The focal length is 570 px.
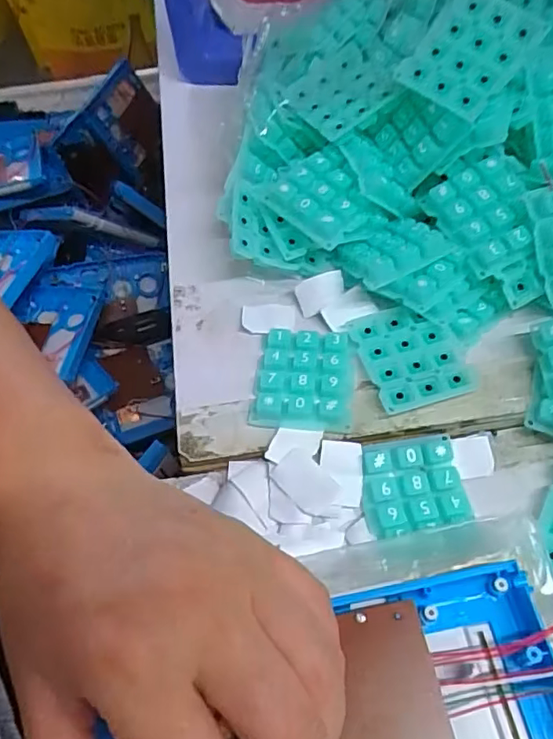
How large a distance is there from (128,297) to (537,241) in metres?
0.570

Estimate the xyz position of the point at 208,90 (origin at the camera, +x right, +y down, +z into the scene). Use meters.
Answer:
(-0.054, -0.219, 0.448)

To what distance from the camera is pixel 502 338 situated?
0.992 ft

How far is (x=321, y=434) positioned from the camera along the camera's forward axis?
27.0 cm

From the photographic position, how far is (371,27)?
355mm

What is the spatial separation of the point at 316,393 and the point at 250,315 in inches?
2.64

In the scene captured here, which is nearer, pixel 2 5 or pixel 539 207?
pixel 539 207

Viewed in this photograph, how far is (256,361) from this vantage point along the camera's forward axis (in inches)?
11.83

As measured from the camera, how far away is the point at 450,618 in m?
0.210

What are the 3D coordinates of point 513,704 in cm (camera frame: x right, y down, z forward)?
(8.2, 11.6, 19.4)

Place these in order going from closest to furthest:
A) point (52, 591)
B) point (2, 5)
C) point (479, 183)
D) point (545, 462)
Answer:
point (52, 591) → point (545, 462) → point (479, 183) → point (2, 5)

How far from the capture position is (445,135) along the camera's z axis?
298mm

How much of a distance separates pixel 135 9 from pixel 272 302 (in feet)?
4.031

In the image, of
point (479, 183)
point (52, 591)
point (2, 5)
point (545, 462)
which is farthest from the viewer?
point (2, 5)

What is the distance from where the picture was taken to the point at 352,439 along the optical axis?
0.274 m

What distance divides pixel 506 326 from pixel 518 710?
18.4cm

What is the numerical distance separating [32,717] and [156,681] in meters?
0.051

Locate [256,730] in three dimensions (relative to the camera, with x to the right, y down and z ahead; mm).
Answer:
(-5, 96, 150)

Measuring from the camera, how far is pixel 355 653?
8.05 inches

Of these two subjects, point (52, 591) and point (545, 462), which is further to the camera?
point (545, 462)

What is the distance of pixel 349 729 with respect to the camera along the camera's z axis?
0.193 metres

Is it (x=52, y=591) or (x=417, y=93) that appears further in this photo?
(x=417, y=93)

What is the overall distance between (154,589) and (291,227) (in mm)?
210
